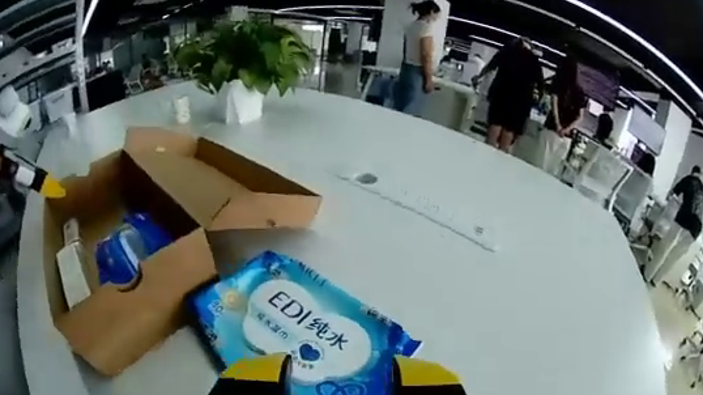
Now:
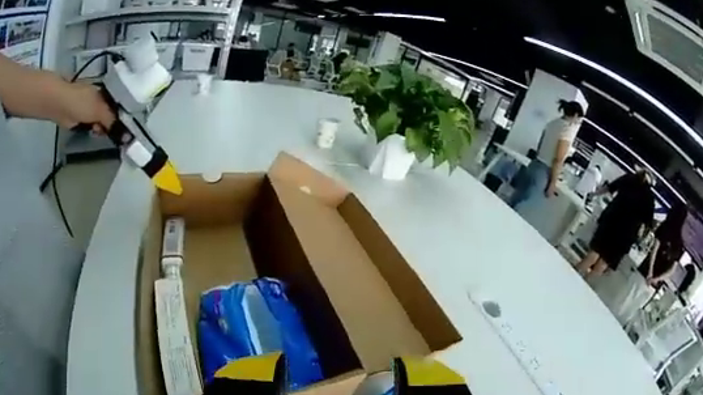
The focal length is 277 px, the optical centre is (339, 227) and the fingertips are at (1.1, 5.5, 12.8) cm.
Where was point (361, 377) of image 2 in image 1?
[201, 232]
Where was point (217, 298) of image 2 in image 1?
[104, 247]
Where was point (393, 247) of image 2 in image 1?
[244, 158]
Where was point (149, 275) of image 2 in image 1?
[52, 253]
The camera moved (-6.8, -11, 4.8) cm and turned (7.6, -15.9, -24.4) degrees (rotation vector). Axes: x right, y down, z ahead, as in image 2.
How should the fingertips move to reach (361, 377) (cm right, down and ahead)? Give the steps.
In image 1: (201, 232)
Lens distortion: too large to triangulate
Depth ≈ 18.0 cm
Right of the camera ≈ 1.6 cm
Down from the camera ≈ 10.9 cm
Offset = (right, down, depth) - fingertips = (1.6, 10.9, 18.0) - (1.1, 5.5, 12.8) = (0.5, 5.4, 5.2) cm
Would the fingertips close on that exact spot? no
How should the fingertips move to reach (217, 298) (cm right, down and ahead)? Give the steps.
In image 1: (104, 247)
Lens distortion: too large to triangulate
Depth ≈ 24.1 cm
Right of the camera ≈ -11.7 cm
Down from the camera ≈ 6.9 cm
Offset = (right, down, depth) - fingertips = (-11.7, 6.9, 24.1) - (1.1, 5.5, 12.8) = (-12.8, 1.4, 11.3) cm
Would the fingertips close on that exact spot? no
